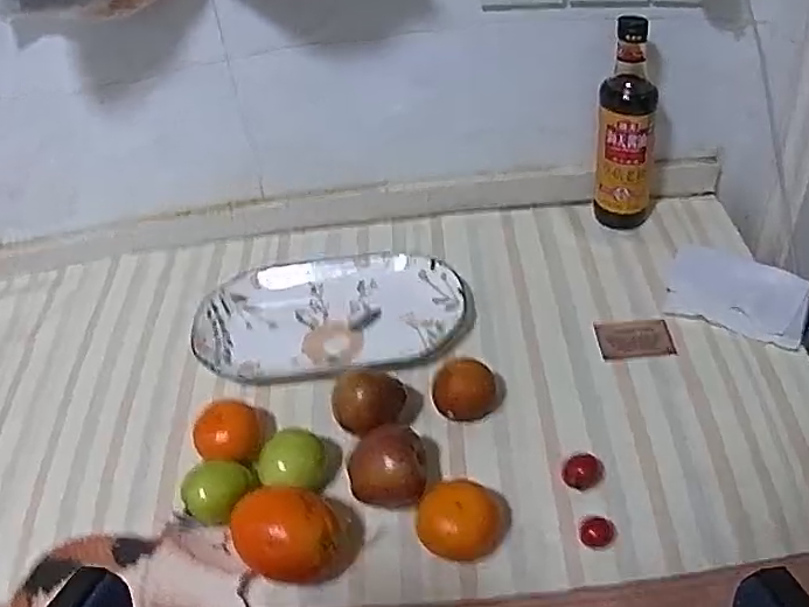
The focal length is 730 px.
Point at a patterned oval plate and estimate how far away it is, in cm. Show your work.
Location: (309, 318)
Edges: (192, 333), (467, 297)
Size in the image = sqrt((467 - 192)^2 + (333 - 297)^2) = 277 px
Real size: about 27.7 cm
Depth = focal length * real size / size in the image = 730 * 27.7 / 277 = 73.0 cm
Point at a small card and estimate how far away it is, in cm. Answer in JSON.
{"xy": [621, 339], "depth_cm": 68.0}
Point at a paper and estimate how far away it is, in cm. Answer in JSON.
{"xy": [712, 286], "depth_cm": 68.9}
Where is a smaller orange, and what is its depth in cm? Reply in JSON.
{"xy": [232, 428], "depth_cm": 59.4}
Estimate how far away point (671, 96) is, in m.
0.740
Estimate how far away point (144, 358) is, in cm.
71.3
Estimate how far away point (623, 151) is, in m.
0.713
